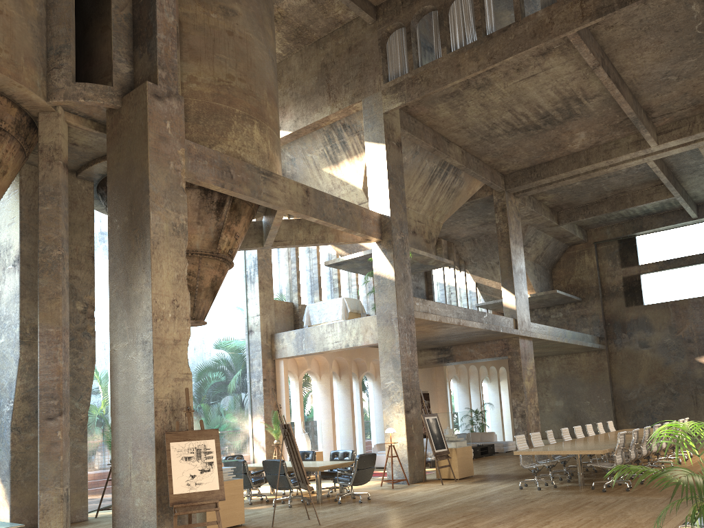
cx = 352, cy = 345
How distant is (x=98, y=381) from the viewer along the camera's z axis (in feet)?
142

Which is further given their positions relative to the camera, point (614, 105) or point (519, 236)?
point (519, 236)

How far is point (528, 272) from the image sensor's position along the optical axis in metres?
26.2

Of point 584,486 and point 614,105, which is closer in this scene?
point 584,486

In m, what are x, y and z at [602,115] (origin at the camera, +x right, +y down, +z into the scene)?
(6.88, -6.31, 16.60)

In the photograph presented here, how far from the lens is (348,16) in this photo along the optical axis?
597 inches

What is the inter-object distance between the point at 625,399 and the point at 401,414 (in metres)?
16.8

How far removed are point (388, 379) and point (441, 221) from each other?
8109 mm

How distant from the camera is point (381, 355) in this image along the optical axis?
14.2 metres

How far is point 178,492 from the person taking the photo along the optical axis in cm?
758

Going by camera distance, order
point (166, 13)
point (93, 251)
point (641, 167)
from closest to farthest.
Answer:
point (166, 13) < point (93, 251) < point (641, 167)

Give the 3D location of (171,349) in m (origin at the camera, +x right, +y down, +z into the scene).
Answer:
(-2.49, 0.05, 8.33)

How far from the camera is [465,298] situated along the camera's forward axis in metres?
26.7

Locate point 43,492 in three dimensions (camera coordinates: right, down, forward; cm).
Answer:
(-424, 202, 830)

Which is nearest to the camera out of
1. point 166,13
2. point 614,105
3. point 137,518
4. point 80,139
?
point 137,518

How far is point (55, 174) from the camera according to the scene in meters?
8.86

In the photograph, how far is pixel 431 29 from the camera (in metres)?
17.9

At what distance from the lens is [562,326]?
92.1 feet

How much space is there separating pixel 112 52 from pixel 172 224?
2.83 metres

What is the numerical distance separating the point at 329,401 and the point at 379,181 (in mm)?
6961

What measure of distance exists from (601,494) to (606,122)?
1145 cm

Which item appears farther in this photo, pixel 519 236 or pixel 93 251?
pixel 519 236

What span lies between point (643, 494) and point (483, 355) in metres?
10.7
